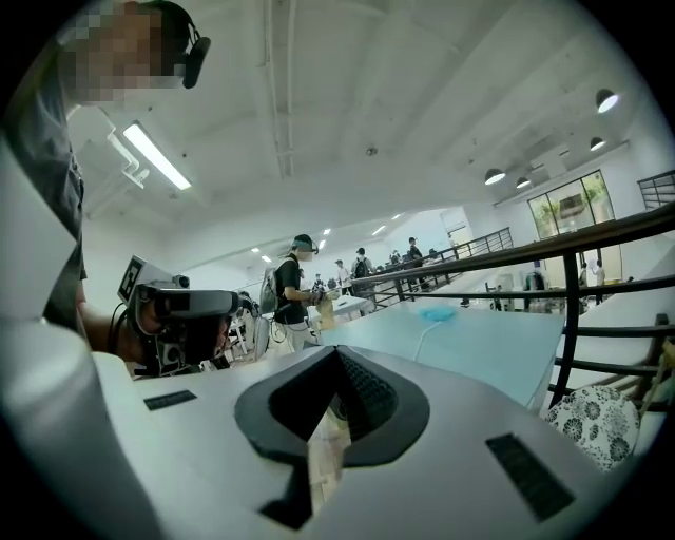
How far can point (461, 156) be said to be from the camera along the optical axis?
308.3 cm

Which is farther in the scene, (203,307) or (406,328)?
(406,328)

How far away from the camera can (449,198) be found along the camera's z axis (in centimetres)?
374.3

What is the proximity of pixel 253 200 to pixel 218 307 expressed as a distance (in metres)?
3.304

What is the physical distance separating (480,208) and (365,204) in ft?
14.814

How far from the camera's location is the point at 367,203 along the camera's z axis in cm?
326.7

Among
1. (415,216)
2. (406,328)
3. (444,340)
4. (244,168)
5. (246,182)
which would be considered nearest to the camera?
(444,340)

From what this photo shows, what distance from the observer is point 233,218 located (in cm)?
268.0

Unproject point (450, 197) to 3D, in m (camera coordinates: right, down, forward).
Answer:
(3.255, -2.041, 3.745)

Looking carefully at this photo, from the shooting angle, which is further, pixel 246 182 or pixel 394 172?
pixel 394 172

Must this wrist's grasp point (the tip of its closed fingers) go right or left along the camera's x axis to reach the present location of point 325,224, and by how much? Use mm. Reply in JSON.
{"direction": "left", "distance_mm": 226}

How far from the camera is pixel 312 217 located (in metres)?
3.033

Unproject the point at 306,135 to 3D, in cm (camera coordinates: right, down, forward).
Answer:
(-50.3, -220.1, 213.7)

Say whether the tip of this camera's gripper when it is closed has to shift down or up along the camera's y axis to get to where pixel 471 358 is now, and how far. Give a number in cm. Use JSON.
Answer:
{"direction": "down", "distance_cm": 24.0}

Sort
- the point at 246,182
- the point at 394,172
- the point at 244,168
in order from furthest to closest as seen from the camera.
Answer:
the point at 394,172
the point at 246,182
the point at 244,168

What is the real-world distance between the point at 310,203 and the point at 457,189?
4290 millimetres

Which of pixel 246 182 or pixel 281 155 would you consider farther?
pixel 246 182

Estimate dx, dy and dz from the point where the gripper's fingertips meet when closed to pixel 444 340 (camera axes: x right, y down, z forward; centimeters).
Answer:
(45.6, 24.4, 45.0)

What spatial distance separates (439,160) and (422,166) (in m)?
0.669

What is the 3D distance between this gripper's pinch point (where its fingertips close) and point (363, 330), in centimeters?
97.9

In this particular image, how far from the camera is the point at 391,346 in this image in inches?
26.73

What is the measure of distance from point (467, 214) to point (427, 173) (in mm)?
2099

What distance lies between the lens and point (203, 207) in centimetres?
250.6

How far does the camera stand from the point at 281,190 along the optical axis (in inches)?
112.44

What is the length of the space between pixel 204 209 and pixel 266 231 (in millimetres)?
1427

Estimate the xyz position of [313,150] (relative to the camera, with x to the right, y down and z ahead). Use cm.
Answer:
(-43.1, -221.0, 253.3)

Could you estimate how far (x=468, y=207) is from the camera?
4.167 metres
